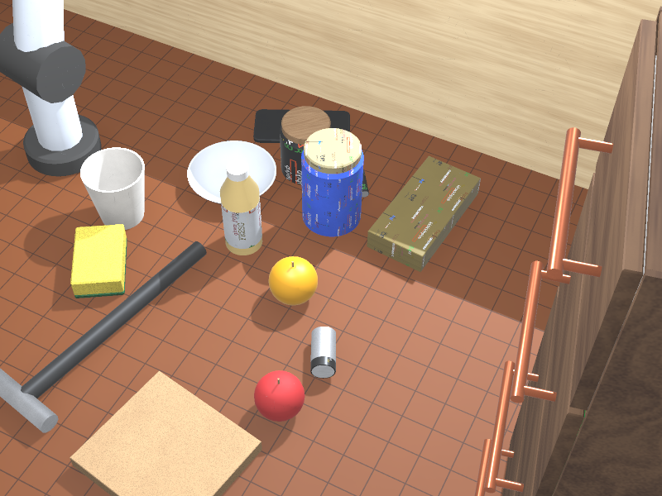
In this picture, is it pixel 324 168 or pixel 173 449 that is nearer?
pixel 173 449

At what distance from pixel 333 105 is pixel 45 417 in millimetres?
714

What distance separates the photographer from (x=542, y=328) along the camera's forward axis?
1313 millimetres

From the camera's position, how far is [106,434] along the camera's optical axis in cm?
117.5

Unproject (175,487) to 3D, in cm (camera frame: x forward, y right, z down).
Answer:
(113.0, -18.4, 28.3)

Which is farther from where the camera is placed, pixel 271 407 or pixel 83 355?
pixel 83 355

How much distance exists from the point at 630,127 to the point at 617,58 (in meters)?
0.827

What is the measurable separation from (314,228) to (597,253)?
751mm

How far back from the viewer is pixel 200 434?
46.30 inches

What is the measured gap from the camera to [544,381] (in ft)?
2.925

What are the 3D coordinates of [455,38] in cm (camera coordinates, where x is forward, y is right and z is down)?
(153.0, 19.9, -33.6)

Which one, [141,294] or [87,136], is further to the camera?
[87,136]

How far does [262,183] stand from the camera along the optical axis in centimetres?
147.5

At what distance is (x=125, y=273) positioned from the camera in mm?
1364

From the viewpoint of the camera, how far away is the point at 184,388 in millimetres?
1218

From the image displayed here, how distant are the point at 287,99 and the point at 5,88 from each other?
482 mm

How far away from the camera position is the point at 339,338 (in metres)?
1.298
